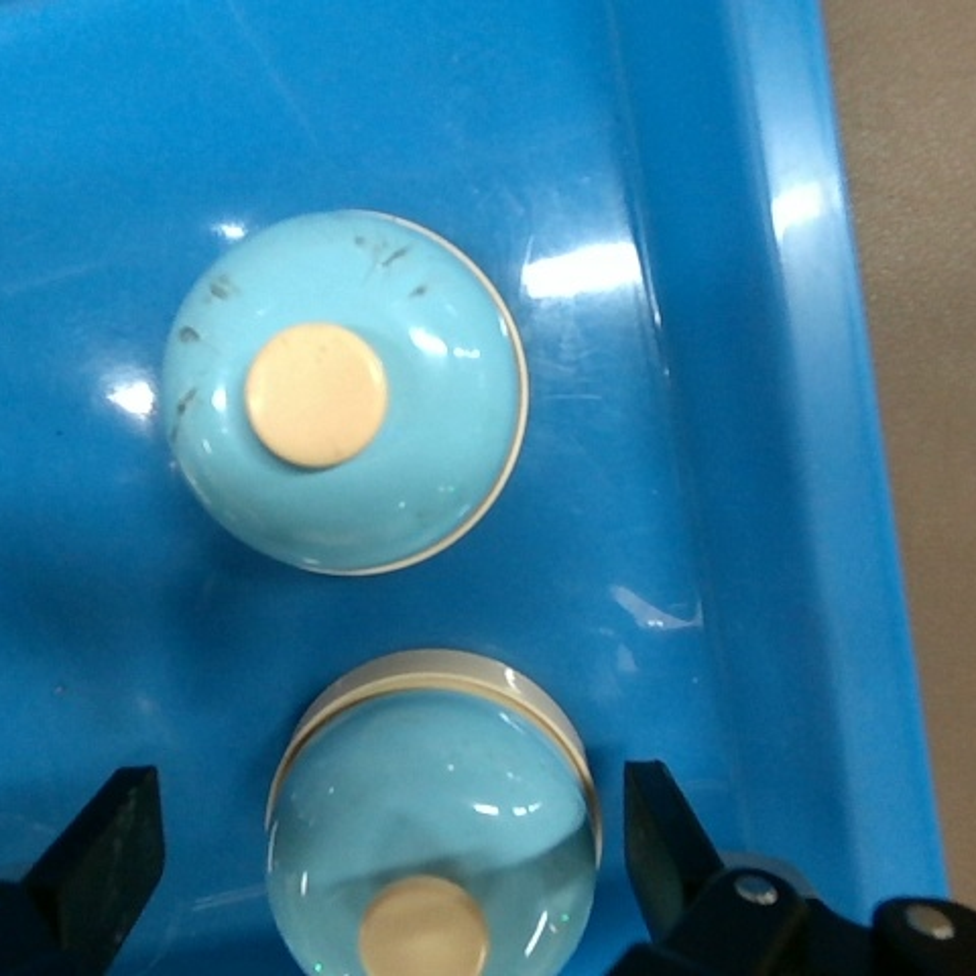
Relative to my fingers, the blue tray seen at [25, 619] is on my left.
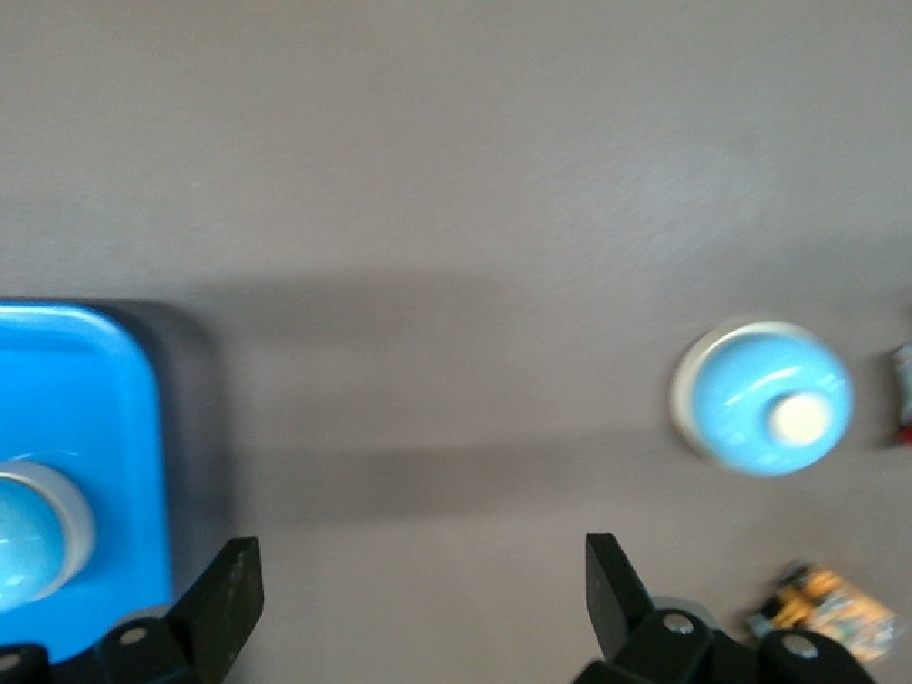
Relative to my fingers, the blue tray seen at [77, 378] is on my left.
